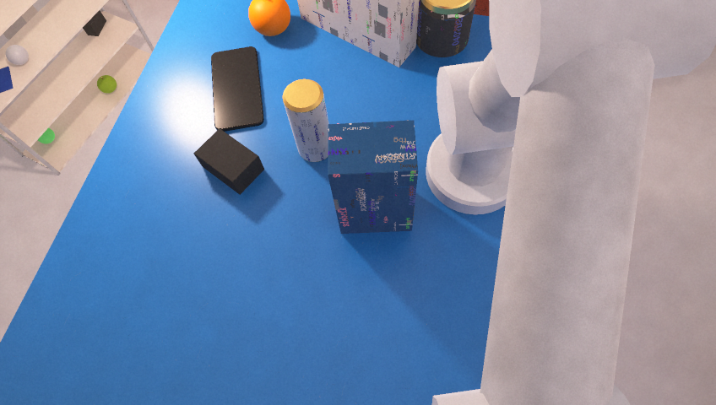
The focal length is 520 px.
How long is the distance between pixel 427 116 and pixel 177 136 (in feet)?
1.281

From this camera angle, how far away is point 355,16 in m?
0.806

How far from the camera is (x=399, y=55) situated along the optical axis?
81.7cm

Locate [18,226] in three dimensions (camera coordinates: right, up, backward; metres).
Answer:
(-1.093, -0.078, -1.669)

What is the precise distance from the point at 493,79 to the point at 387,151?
155mm

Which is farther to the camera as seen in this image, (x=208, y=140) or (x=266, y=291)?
(x=208, y=140)

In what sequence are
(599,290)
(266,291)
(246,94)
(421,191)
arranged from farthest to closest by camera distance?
(246,94), (421,191), (266,291), (599,290)

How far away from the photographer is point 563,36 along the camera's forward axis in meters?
0.301

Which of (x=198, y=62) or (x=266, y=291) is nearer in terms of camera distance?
(x=266, y=291)

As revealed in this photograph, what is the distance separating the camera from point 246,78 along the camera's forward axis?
0.840 m

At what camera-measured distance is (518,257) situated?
0.319 m

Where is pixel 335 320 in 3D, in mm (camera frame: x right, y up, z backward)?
(-29, -153, -670)

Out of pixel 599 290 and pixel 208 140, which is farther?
pixel 208 140

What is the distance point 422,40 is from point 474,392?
24.41 inches

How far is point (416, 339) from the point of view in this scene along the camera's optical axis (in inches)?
25.75

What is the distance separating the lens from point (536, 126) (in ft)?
1.055

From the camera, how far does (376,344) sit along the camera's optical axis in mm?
654

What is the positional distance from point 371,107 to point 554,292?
0.556 meters

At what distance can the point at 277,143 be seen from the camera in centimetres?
79.3

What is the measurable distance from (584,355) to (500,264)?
73 mm

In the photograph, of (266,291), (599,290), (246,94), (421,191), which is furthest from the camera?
(246,94)

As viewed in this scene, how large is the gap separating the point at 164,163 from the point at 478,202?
1.542 ft

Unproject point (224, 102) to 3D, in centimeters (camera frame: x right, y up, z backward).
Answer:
(-21.2, 15.9, -82.2)
